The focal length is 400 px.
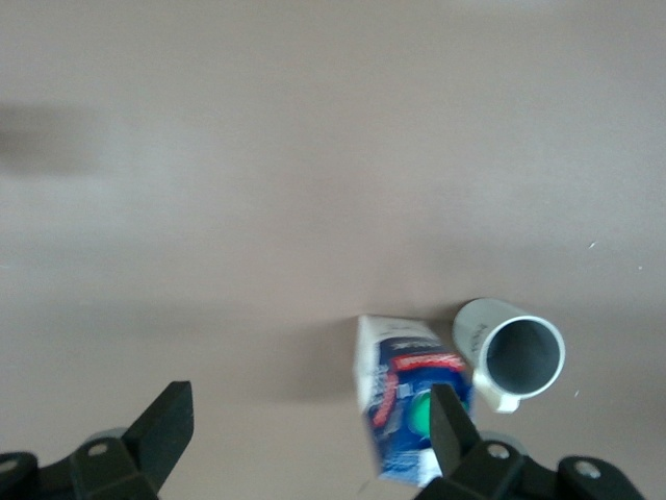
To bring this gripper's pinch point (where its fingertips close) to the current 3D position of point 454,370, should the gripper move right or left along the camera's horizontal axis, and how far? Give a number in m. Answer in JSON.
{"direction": "right", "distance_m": 0.099}

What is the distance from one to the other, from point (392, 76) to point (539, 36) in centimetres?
17.2

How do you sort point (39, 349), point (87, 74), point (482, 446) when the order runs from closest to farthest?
point (482, 446) → point (87, 74) → point (39, 349)

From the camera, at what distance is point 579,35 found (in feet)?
1.49

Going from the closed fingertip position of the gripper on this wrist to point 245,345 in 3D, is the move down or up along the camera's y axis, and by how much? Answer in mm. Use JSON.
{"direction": "down", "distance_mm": 46}

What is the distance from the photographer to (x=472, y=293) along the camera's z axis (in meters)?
0.48

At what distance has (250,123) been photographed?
0.45m

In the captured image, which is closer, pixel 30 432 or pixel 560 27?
pixel 560 27

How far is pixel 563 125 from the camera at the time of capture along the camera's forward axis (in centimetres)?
46.3

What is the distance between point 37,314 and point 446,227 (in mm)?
490

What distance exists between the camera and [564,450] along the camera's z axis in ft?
1.65

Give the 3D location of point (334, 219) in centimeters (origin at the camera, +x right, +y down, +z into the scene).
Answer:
(-0.2, -4.1, 46.7)

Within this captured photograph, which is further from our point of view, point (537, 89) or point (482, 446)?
point (537, 89)

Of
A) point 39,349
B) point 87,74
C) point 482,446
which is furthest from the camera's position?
point 39,349

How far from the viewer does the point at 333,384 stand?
48.7 cm

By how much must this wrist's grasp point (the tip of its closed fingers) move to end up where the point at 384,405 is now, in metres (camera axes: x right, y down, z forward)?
(0.049, 0.058, 0.155)

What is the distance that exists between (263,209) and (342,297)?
5.39 inches

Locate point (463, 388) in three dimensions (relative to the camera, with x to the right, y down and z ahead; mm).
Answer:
(94, 99, 298)

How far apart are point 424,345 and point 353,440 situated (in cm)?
21.9

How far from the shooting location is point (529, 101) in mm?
459

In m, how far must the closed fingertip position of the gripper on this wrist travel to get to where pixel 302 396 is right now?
0.34

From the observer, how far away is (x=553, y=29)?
0.45m

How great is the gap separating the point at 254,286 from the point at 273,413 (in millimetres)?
157

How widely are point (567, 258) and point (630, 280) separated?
84 millimetres

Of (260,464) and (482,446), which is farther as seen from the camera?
(260,464)

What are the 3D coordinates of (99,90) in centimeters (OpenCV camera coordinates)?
(-26.4, -18.3, 44.5)

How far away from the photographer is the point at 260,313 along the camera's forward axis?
1.560 ft
